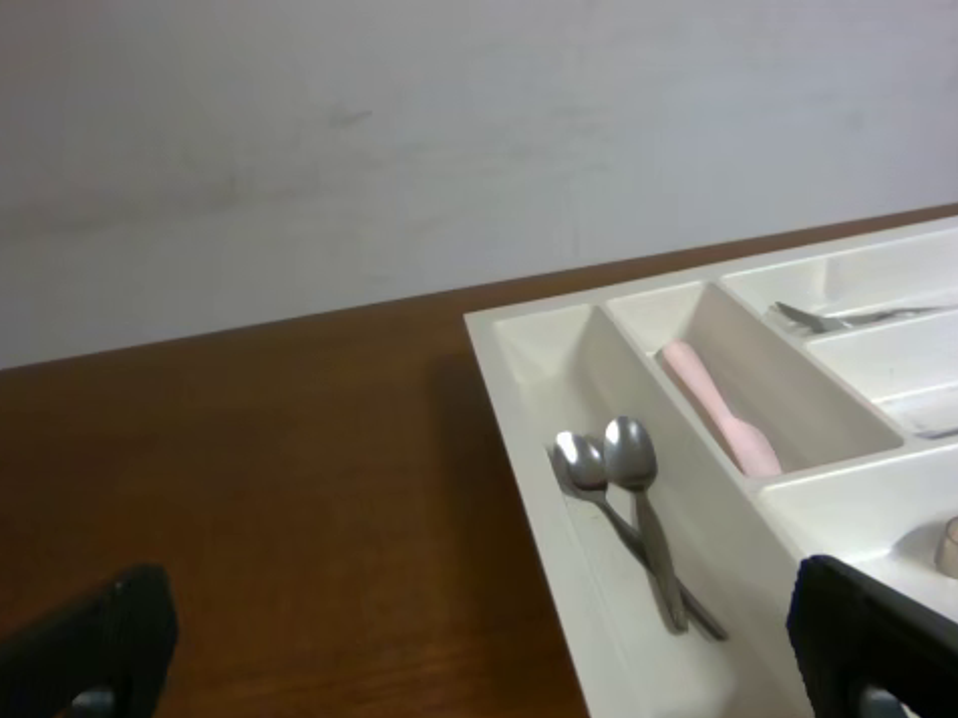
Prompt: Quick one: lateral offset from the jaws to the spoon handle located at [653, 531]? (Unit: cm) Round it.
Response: About 8 cm right.

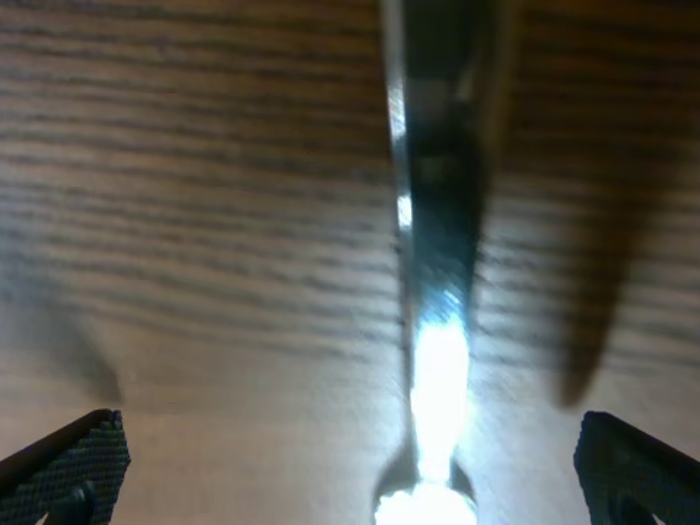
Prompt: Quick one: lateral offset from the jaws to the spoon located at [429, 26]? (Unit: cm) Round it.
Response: About 1 cm right.

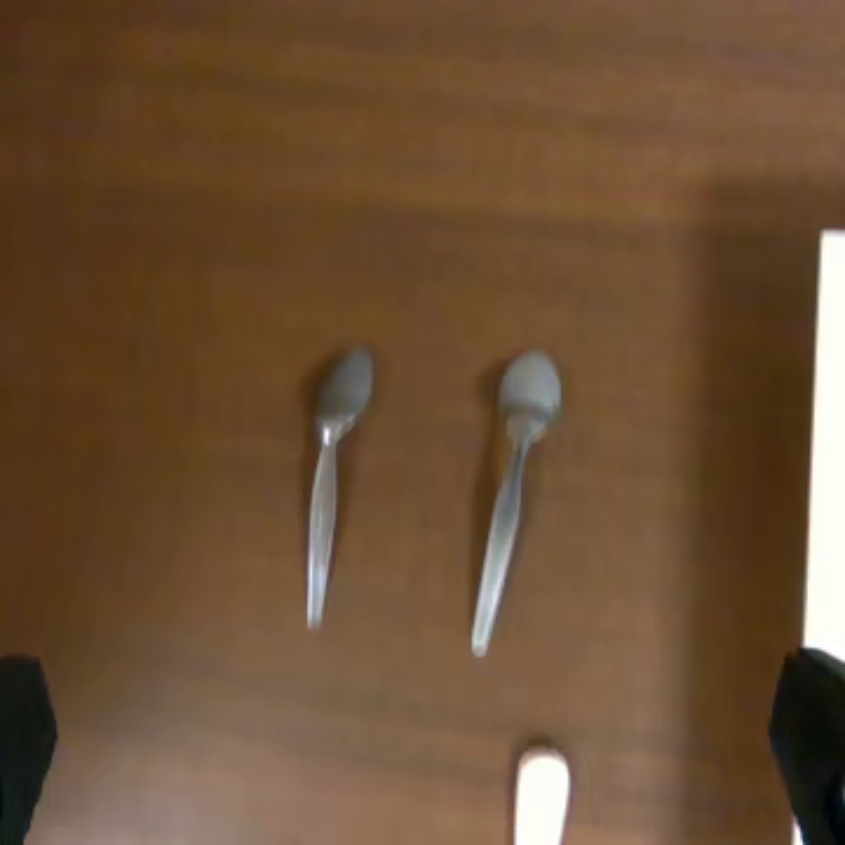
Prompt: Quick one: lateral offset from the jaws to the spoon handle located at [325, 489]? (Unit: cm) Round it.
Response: About 4 cm left.

